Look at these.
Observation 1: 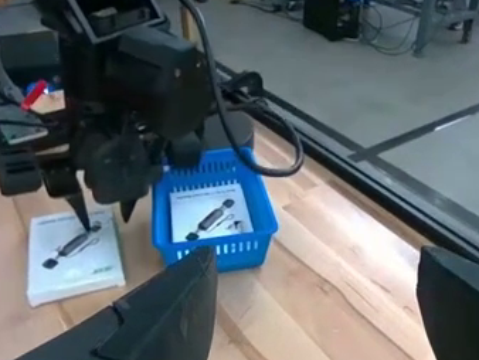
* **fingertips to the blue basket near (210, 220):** 15.4 inches.
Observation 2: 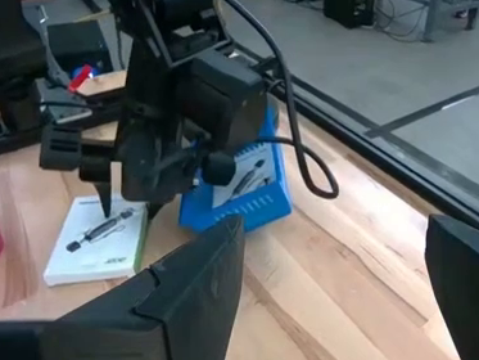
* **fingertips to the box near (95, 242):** Left by 8.8 inches, then down by 6.7 inches, then forward by 10.8 inches.
